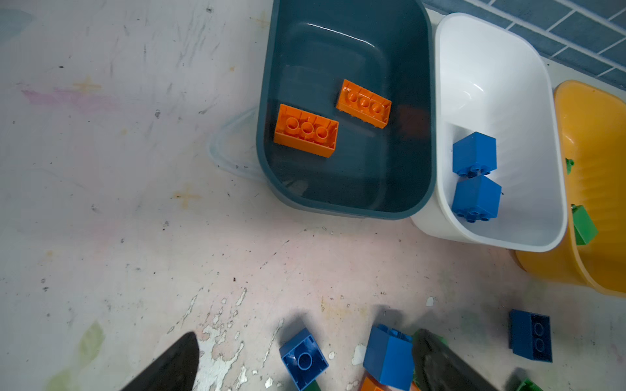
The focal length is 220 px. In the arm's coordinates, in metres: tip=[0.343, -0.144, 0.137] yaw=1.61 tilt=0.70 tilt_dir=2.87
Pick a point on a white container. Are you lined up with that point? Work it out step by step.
White container: pixel (494, 91)
Going straight down, the gripper lands at: (271, 292)
Offset right in the picture ≈ 0.304 m
Offset up in the picture ≈ 0.242 m
Picture right, in the arm's axes = (cos(yaw), sin(yaw)) = (cos(1.61), sin(1.61)) = (-0.039, 0.999)
Picture up, in the arm's axes = (-sin(yaw), cos(yaw)) = (-0.999, -0.039)
Move = offset right · picture right + offset up · picture up = 0.304 · (-0.039, 0.999) + 0.242 · (-0.999, -0.039) = (-0.254, 0.294) m
New position = tip + move = (0.343, -0.144) + (-0.254, 0.294) = (0.089, 0.150) m
Distance to move = √((-0.254)² + 0.294²) = 0.389 m
Lined up (within 0.02 m)? 0.389 ≥ 0.02, so no
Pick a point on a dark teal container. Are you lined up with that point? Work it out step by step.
Dark teal container: pixel (366, 42)
Going straight down, the gripper lands at: (271, 292)
Offset right in the picture ≈ 0.114 m
Offset up in the picture ≈ 0.284 m
Picture right, in the arm's axes = (cos(yaw), sin(yaw)) = (cos(1.61), sin(1.61)) = (-0.039, 0.999)
Picture up, in the arm's axes = (-sin(yaw), cos(yaw)) = (-0.999, -0.039)
Move = offset right · picture right + offset up · picture up = 0.114 · (-0.039, 0.999) + 0.284 · (-0.999, -0.039) = (-0.288, 0.103) m
New position = tip + move = (0.343, -0.144) + (-0.288, 0.103) = (0.055, -0.041) m
Distance to move = √((-0.288)² + 0.103²) = 0.306 m
Lined up (within 0.02 m)? 0.306 ≥ 0.02, so no
